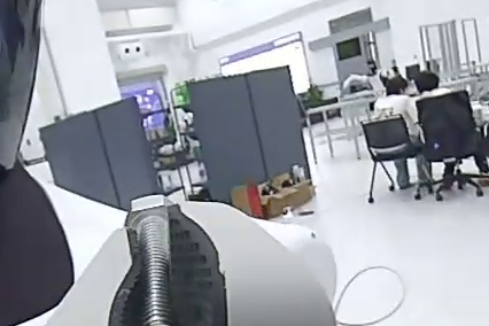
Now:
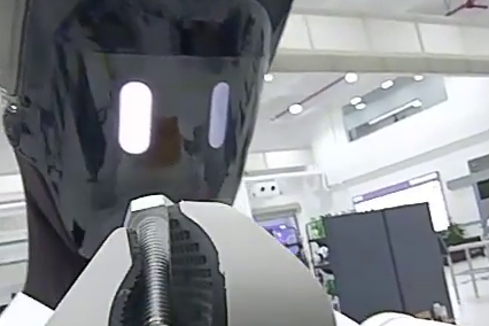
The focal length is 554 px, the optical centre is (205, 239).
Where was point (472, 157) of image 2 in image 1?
[332, 17]
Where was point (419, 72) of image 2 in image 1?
out of view
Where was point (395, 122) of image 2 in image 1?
out of view
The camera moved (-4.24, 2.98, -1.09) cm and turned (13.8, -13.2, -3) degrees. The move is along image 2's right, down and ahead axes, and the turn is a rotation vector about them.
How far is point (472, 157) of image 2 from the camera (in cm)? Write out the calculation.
Match in image 1: (332, 17)
Lens distortion: too large to triangulate
Depth ≈ 655.8 cm
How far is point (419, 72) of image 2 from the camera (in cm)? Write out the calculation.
Match in image 1: out of view, so can't triangulate
Depth ≈ 681.9 cm
